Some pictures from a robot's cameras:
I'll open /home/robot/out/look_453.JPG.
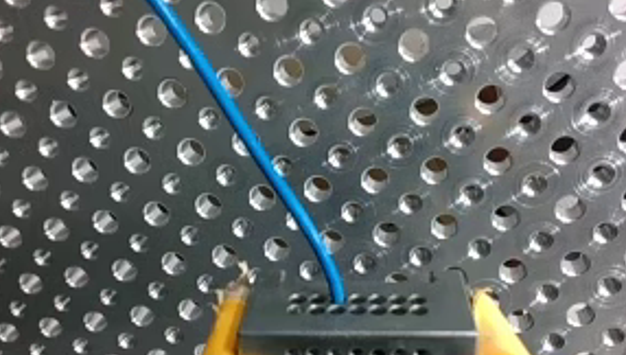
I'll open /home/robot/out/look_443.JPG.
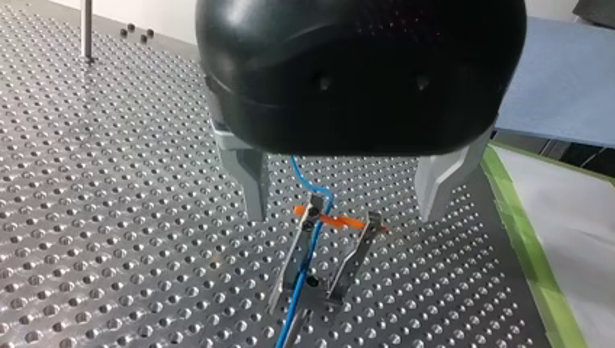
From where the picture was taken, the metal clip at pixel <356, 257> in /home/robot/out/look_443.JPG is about 18.4 centimetres away.
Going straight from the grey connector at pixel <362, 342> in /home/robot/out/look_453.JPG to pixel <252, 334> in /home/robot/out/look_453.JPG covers 1.9 centimetres.
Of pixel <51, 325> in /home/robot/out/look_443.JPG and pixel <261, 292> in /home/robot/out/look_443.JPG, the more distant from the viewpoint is pixel <261, 292> in /home/robot/out/look_443.JPG.
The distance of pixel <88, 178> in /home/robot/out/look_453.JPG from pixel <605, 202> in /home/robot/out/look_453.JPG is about 17.6 centimetres.
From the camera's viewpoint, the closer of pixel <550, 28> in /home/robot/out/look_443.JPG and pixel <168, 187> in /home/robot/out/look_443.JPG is pixel <168, 187> in /home/robot/out/look_443.JPG.
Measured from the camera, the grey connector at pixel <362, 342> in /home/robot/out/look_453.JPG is 11.1 centimetres away.
